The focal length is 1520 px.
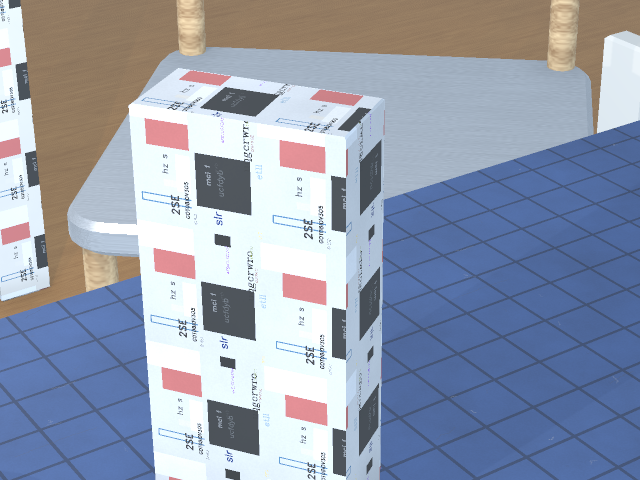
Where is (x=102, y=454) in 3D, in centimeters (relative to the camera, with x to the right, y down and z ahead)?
(-9.8, 9.7, 69.0)

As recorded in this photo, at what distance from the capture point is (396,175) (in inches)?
51.89

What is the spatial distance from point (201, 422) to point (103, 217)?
0.65 meters

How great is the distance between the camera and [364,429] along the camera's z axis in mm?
619

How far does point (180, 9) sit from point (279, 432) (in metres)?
1.01

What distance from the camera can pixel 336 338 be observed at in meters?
0.58

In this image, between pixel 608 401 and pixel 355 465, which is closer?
pixel 355 465

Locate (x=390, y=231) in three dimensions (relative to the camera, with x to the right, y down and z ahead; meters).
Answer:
(0.041, -0.005, 0.881)

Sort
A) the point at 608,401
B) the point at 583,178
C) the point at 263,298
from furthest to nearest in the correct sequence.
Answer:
1. the point at 583,178
2. the point at 608,401
3. the point at 263,298

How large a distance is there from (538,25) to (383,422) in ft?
7.76

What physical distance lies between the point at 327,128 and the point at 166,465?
0.18m

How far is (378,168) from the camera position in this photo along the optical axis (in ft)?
1.90

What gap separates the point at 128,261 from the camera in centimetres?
214.7

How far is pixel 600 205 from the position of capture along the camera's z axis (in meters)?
0.91

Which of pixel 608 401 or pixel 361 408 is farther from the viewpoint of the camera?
pixel 608 401

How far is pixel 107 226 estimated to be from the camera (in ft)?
4.07

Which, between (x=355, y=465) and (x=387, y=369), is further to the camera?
(x=387, y=369)

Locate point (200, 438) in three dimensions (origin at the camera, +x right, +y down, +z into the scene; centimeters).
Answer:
(-4.9, 8.2, 62.7)

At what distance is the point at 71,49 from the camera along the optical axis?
113.89 inches

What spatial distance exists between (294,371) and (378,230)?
0.209 ft

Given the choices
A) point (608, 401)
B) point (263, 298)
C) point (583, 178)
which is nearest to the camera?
point (263, 298)

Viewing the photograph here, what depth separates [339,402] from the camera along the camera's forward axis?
1.939 ft
